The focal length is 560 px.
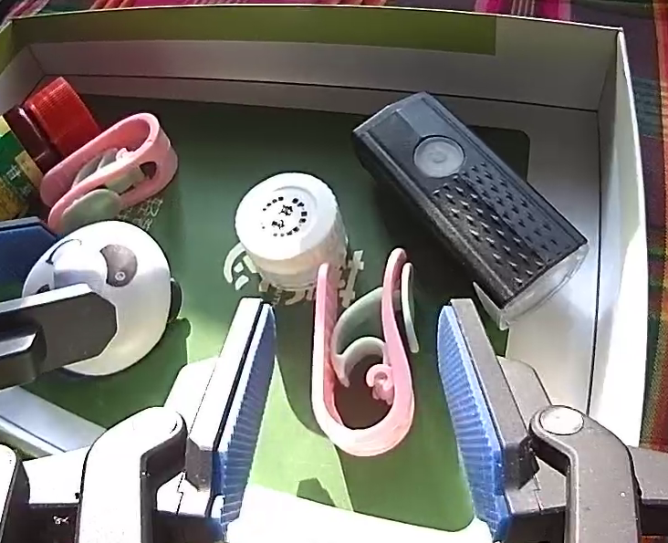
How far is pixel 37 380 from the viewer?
5.87 inches

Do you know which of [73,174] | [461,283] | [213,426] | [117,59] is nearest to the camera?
[213,426]

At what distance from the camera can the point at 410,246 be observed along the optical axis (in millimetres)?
151

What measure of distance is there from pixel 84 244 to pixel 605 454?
13.2 cm

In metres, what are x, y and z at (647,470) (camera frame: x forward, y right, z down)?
(0.075, 0.048, 0.033)

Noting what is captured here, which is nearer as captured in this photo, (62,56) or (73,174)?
(73,174)

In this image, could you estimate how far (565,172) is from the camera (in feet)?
0.50

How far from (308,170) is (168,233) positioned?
48mm

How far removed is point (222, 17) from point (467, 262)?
0.377 ft

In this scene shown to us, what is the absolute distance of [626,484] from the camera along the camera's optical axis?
0.07 metres

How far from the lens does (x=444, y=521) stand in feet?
0.39

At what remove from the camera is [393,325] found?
124 millimetres

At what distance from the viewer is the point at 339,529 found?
0.12 meters

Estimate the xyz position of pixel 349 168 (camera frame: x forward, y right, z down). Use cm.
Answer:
(16.7, 0.5, -3.1)

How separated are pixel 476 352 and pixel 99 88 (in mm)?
187

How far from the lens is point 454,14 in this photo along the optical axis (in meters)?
0.14

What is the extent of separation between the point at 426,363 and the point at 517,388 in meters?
0.05

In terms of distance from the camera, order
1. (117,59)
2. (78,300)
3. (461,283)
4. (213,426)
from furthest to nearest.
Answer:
(117,59)
(461,283)
(78,300)
(213,426)

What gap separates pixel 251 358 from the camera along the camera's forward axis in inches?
3.95

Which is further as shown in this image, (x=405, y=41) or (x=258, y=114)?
(x=258, y=114)

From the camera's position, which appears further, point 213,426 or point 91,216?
point 91,216

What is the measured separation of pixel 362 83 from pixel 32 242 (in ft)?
0.38

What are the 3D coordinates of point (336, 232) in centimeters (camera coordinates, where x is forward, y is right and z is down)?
(13.9, 0.1, -1.0)
